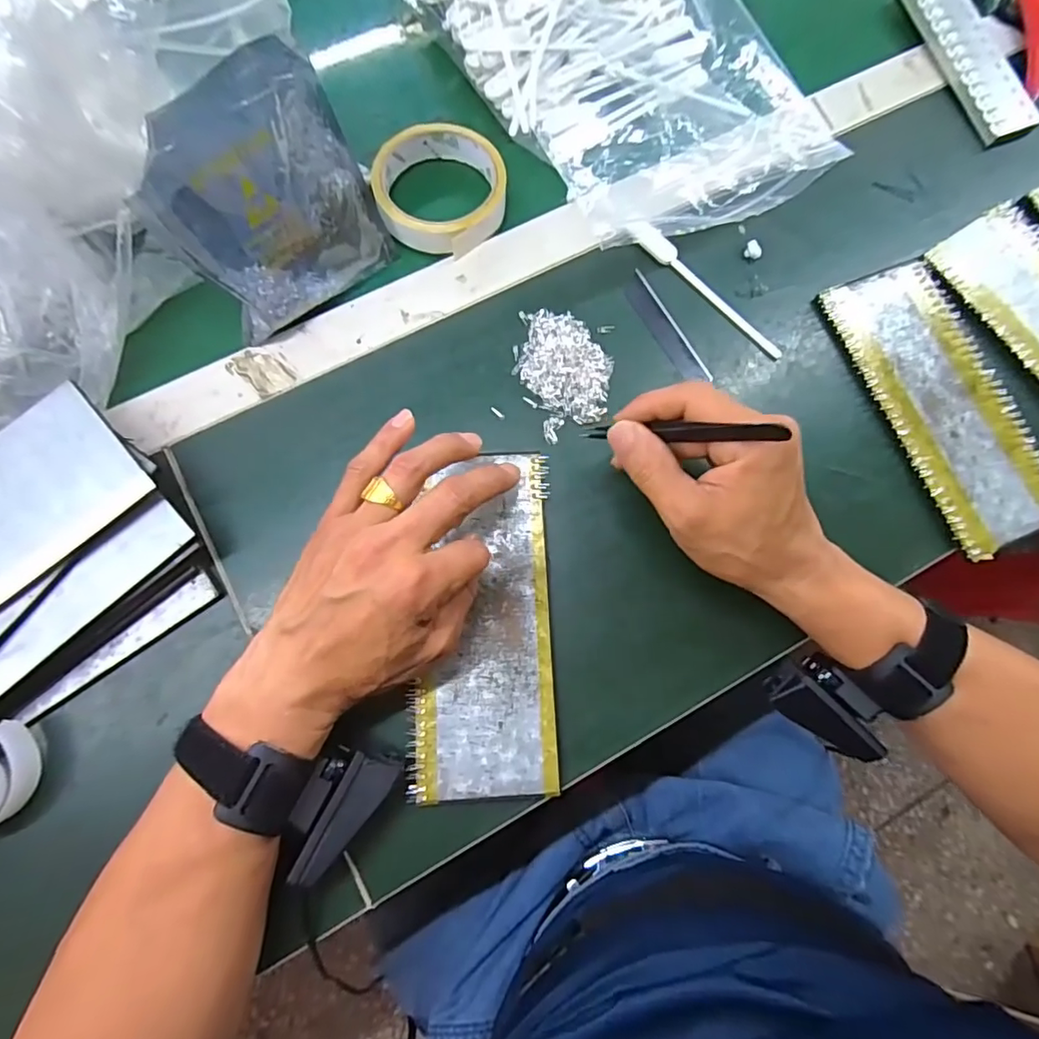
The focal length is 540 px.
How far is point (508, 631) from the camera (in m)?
0.324
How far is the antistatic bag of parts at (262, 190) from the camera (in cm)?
31.8
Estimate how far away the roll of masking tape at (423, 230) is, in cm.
38.2
